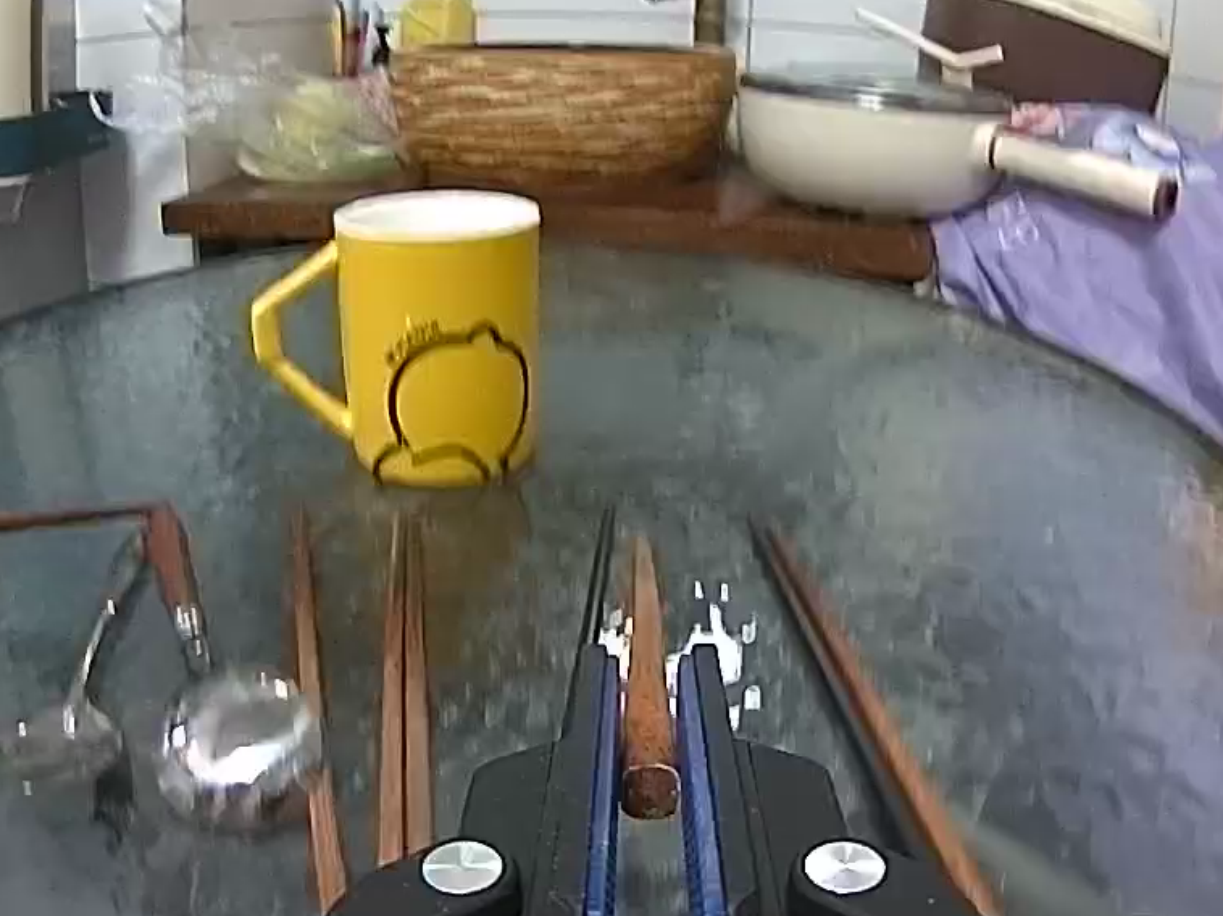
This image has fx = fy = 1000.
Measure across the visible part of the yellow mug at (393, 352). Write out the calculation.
True size: about 12.6 cm
Edge pixels: (392, 481), (395, 194)
Apparent size = sqrt((395 - 392)^2 + (481 - 194)^2) = 287 px
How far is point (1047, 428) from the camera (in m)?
0.482
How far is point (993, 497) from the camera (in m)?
0.410
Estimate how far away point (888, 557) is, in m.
0.363
